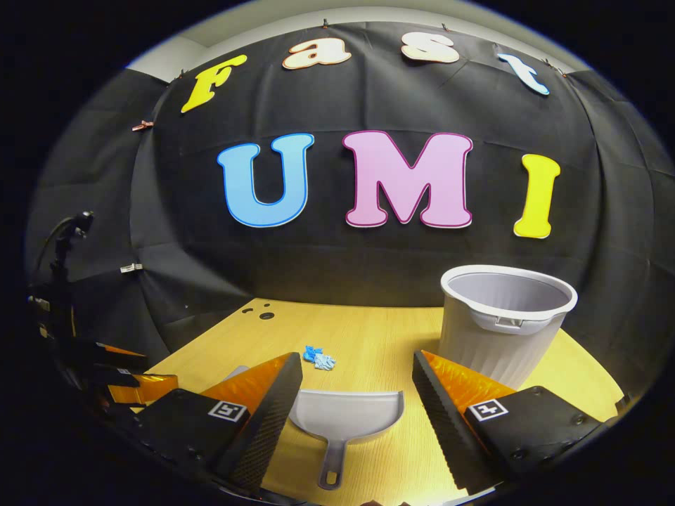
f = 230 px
Point to the dustpan. (Use "skip" if it's out of view.)
=> [346, 422]
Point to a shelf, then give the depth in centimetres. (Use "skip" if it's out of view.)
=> skip
